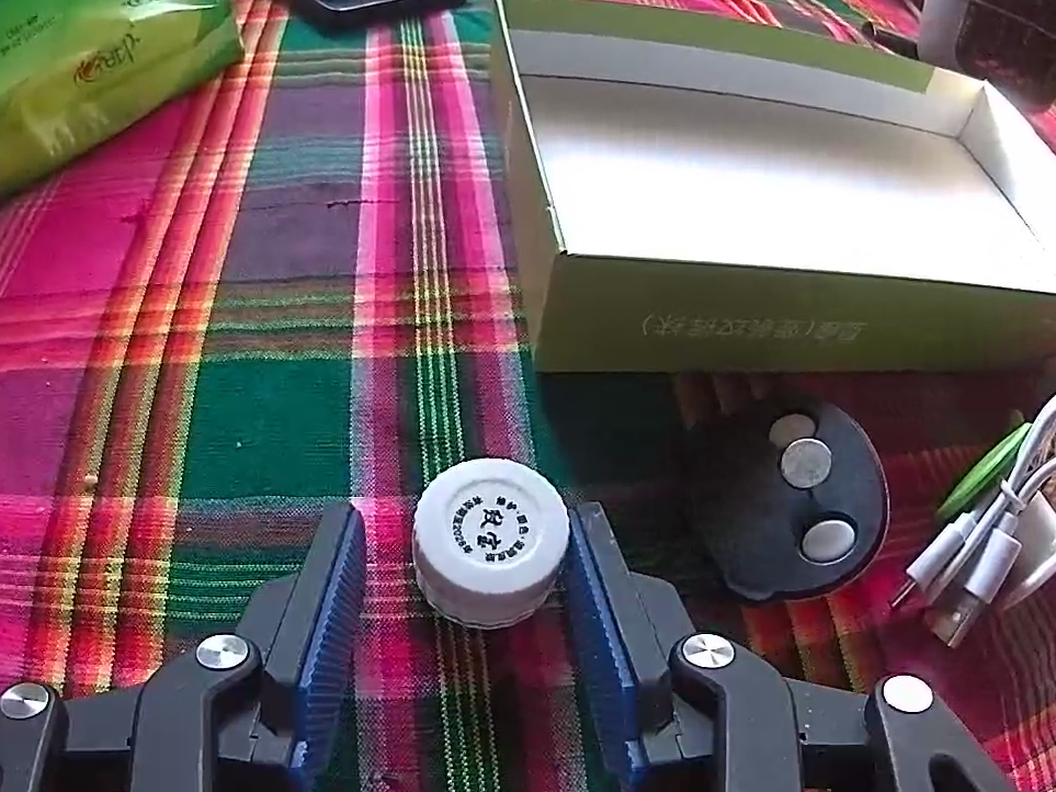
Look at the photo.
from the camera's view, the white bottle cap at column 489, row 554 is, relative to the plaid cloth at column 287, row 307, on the right.
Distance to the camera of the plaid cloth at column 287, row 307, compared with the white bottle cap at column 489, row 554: farther.
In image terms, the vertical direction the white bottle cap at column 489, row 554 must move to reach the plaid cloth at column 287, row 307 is up.
